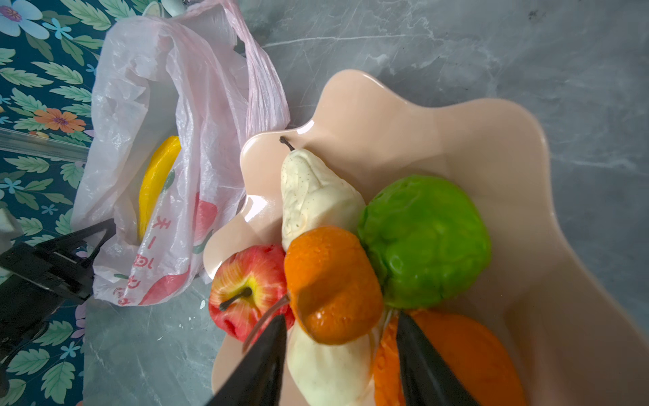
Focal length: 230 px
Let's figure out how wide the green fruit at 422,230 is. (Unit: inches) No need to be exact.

About 2 inches across.

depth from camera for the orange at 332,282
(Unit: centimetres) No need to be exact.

Roughly 9 centimetres from the viewpoint.

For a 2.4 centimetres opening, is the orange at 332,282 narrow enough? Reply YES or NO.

NO

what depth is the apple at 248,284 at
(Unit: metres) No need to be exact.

The camera is 0.15 metres from the apple at 248,284.

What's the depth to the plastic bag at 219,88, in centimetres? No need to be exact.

I'd estimate 19 centimetres.

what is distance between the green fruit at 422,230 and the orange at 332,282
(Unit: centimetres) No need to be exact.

I'd say 4 centimetres.

